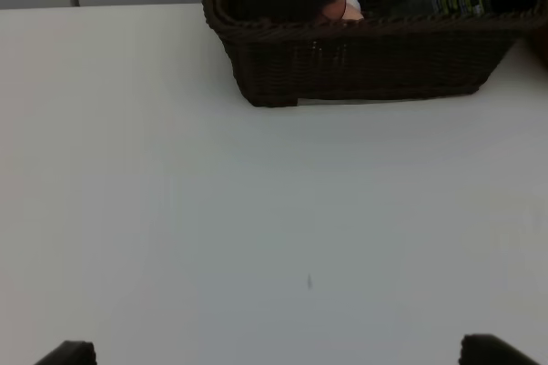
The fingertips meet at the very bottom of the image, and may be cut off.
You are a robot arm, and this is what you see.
Input: Tool tip moves 24 in along its heading. Still short of the dark basket at (375,58) afterwards?
Output: No
Input: Which way should you move, and how far in each direction, so you point directly at the dark basket at (375,58), in inches?
Output: 4 to the right / 1 up
